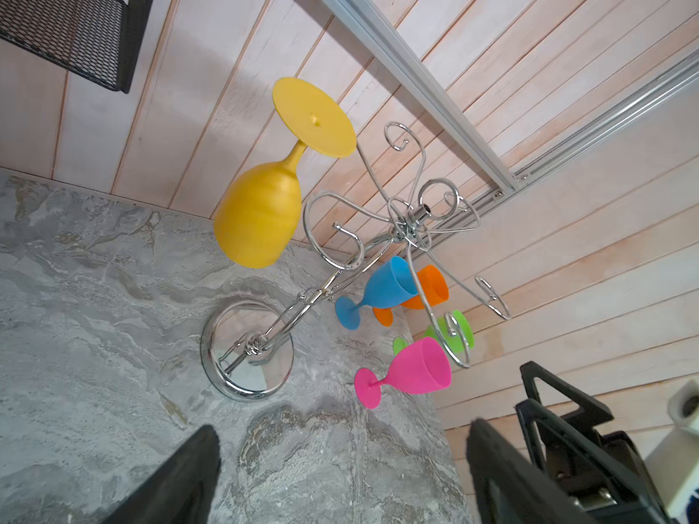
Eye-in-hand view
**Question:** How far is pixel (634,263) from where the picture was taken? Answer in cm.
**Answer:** 58.6 cm

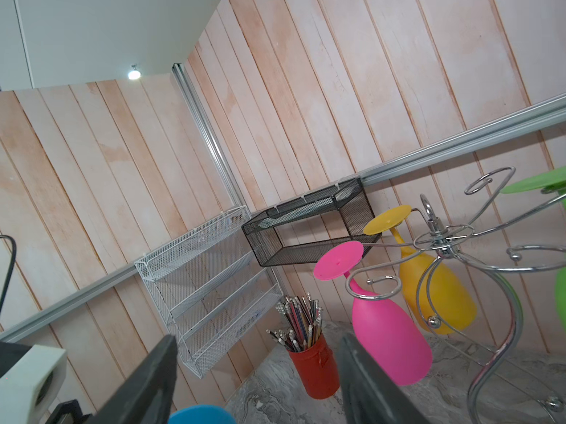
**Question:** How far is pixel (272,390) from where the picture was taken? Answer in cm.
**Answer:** 63.1 cm

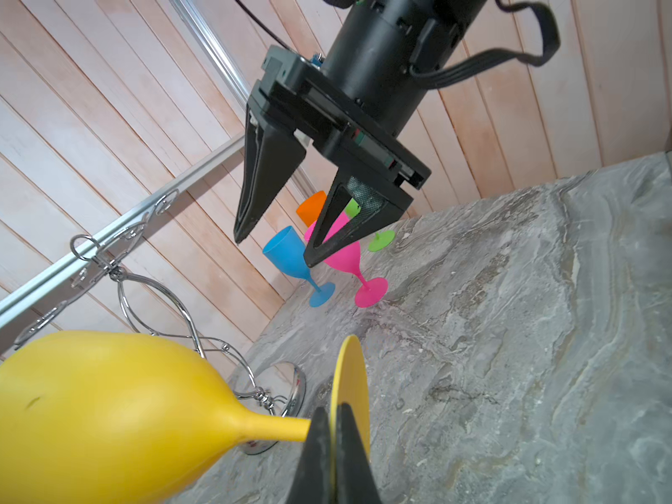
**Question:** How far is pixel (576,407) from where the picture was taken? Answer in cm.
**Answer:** 24.8 cm

